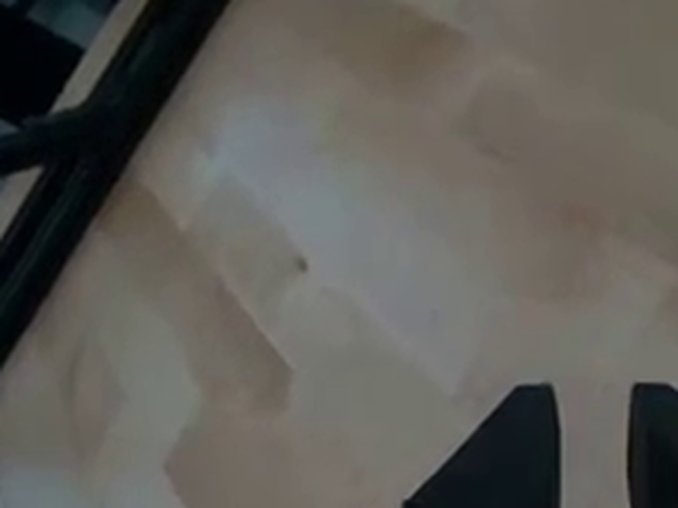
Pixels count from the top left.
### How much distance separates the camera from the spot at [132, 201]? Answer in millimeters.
about 672 millimeters

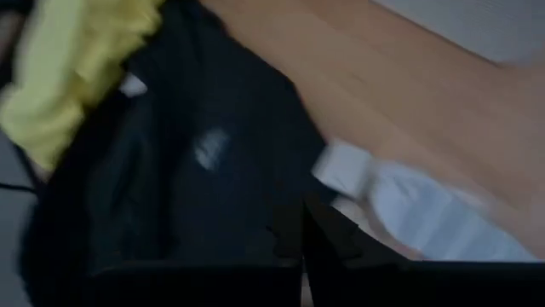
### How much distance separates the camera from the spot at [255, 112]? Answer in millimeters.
about 256 millimeters

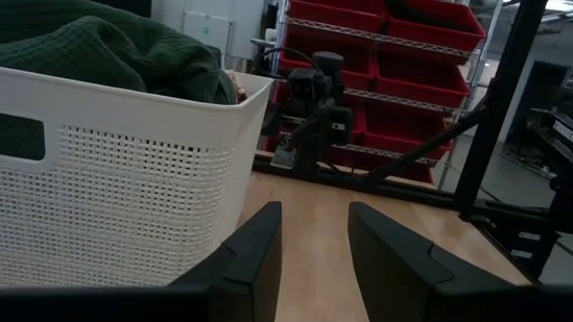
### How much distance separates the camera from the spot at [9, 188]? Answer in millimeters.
about 185 millimeters

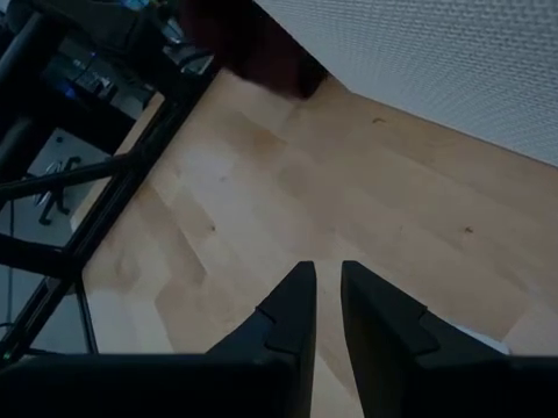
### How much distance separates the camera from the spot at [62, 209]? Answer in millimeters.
about 3463 millimeters

